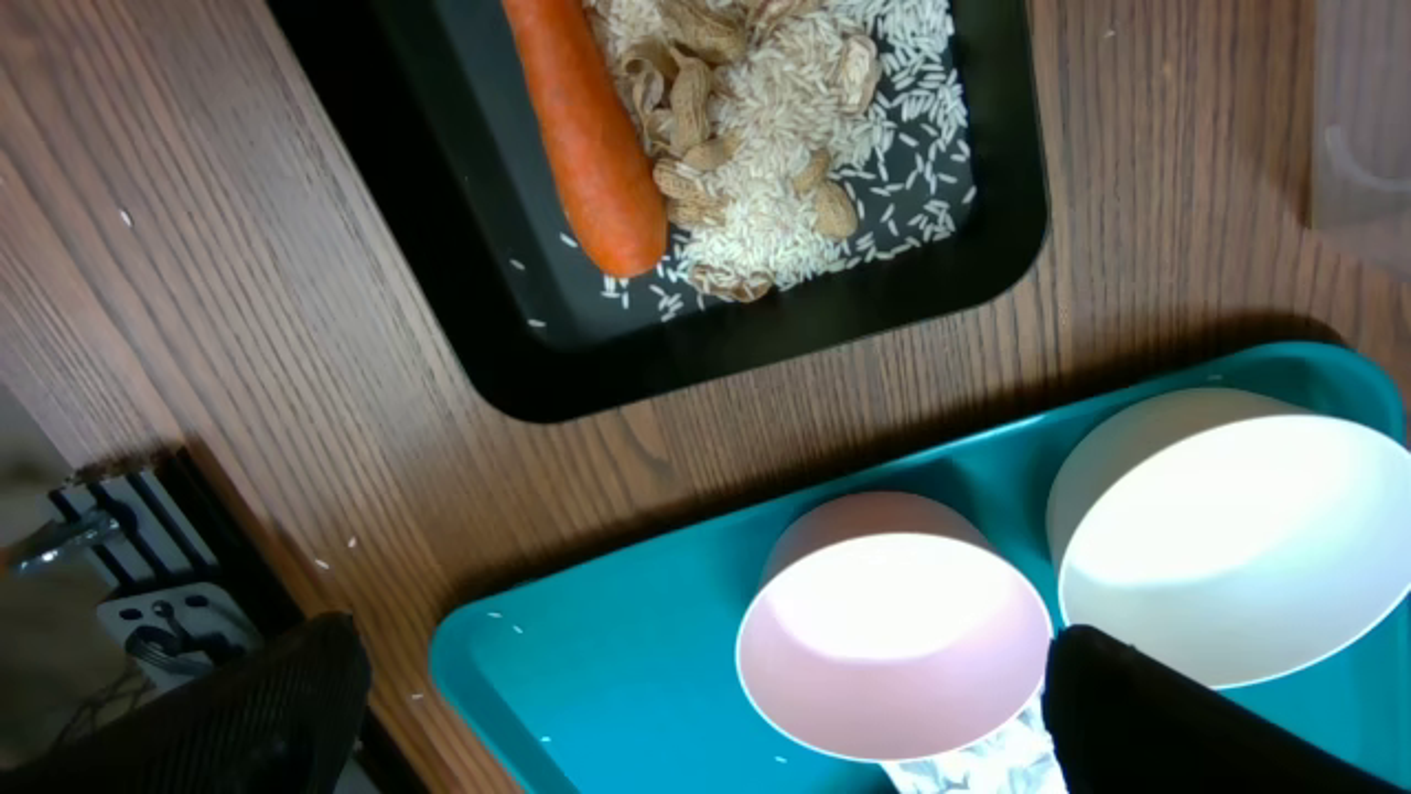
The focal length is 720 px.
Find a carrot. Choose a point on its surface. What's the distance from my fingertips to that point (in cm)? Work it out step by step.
Where the fingertips would meet: pixel (700, 651), depth ≈ 9.5 cm
Carrot: pixel (614, 206), depth ≈ 22.1 cm
Forward = object depth − fingertip depth = 22.1 − 9.5 = 12.6 cm
Right of the fingertips ≈ -2.8 cm
Down from the fingertips ≈ -9.3 cm
Distance = √(forward² + right² + down²) = √(12.6² + (-2.8)² + (-9.3)²) = 15.9 cm
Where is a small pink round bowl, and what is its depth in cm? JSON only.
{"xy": [894, 638], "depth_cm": 32.4}
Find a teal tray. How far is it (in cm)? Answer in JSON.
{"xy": [585, 660], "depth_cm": 34.9}
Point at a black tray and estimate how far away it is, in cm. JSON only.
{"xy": [453, 168], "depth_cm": 24.2}
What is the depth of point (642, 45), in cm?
20.9
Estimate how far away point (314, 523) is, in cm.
32.4
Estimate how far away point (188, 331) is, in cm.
28.1
